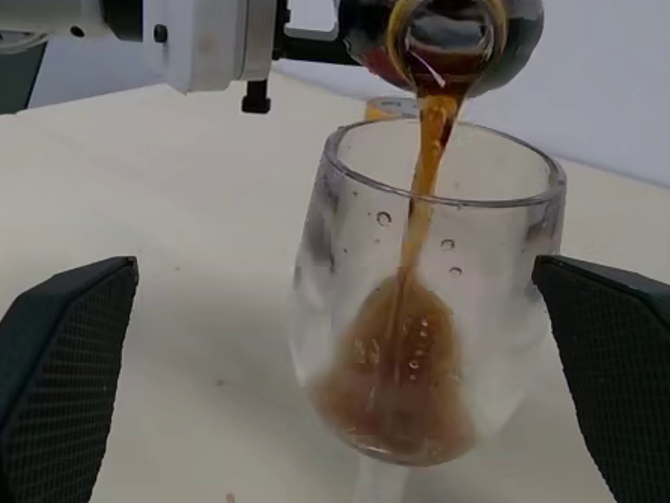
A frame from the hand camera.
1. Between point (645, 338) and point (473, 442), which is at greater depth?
Point (473, 442).
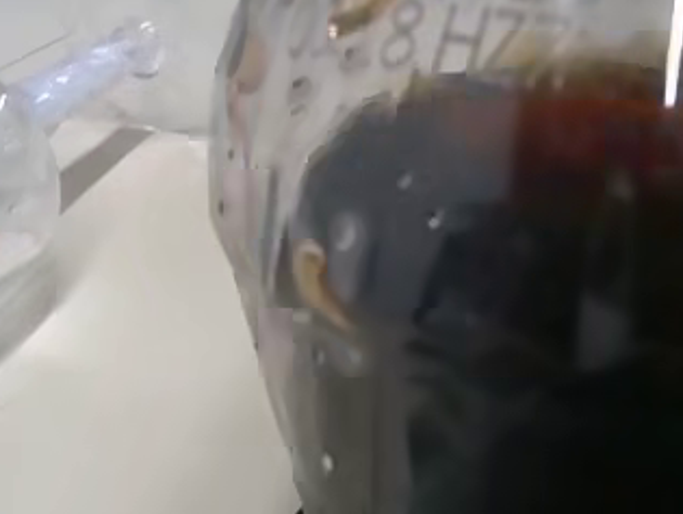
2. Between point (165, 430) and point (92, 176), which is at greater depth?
Point (92, 176).
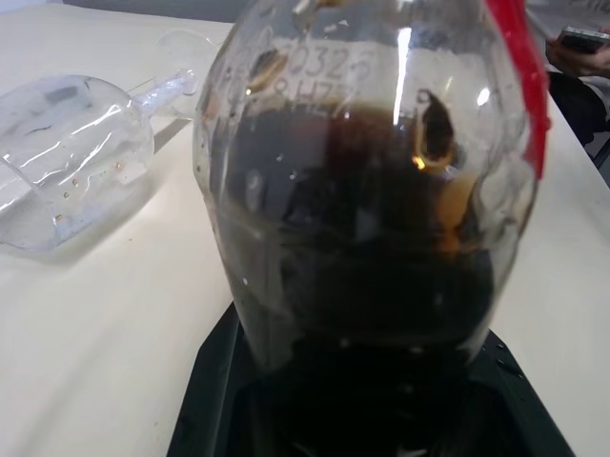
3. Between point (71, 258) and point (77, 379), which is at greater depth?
Point (71, 258).
